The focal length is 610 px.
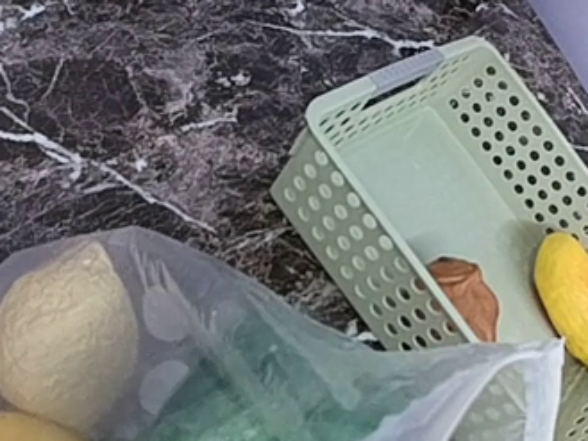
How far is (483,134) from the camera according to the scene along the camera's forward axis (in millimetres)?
487

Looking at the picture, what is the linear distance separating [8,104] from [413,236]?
0.954 feet

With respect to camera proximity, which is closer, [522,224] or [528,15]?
[522,224]

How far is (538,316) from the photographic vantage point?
0.454m

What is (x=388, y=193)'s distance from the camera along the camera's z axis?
1.459 ft

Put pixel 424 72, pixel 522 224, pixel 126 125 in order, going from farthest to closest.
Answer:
pixel 522 224
pixel 424 72
pixel 126 125

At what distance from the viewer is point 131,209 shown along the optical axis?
0.356 metres

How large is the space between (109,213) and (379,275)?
0.161m

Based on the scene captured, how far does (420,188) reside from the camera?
46.2 cm

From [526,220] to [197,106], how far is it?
28.2cm

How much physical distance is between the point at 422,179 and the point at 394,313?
0.145 metres

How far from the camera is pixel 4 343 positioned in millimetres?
244

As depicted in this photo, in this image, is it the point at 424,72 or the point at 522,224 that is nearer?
the point at 424,72

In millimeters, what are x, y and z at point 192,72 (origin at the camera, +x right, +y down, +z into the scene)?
(-73, -104, 421)

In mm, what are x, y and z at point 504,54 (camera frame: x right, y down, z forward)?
(223, -181, 616)

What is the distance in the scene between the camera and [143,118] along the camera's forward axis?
38.7 cm

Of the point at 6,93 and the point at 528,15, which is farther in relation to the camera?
the point at 528,15

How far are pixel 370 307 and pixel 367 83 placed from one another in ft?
0.453

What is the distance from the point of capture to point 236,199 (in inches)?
15.39

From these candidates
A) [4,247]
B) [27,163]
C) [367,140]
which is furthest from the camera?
[367,140]

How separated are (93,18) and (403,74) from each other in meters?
0.219

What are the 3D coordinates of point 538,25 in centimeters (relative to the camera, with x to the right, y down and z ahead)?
(29.6, -24.4, 68.8)

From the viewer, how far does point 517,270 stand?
0.466 m
